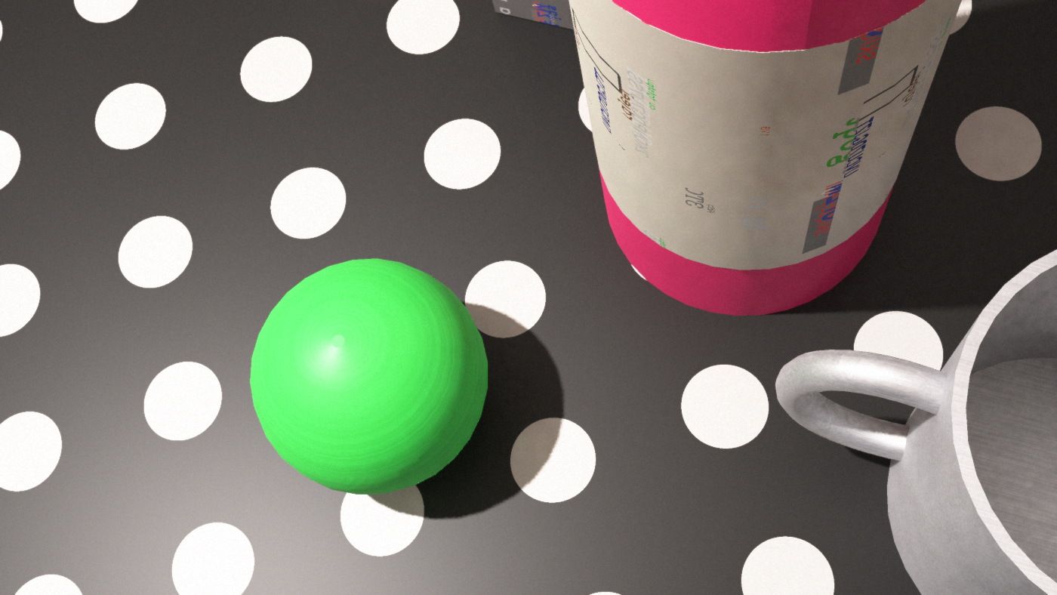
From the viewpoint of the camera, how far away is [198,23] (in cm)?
43.2

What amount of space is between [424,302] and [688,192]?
0.08m

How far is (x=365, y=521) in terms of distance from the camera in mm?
363

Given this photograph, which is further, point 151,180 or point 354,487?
point 151,180

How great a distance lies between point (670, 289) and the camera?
368 mm

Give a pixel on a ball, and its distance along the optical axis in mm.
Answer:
(369, 377), 310 mm

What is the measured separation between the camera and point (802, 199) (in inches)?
11.40

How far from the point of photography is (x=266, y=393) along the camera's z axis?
0.32m

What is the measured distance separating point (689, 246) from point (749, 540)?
0.09 meters

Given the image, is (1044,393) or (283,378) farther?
(1044,393)

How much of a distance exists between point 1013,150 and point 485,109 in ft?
0.56

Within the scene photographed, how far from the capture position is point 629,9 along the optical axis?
23.0 centimetres

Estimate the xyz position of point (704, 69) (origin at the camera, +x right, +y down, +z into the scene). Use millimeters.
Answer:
(34, -44, 235)

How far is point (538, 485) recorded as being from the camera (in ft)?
1.18

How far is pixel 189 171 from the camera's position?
1.352ft

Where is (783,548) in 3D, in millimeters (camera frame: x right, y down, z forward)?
(73, 72, 345)

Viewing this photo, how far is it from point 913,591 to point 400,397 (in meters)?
0.15

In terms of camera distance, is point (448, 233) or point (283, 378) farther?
point (448, 233)
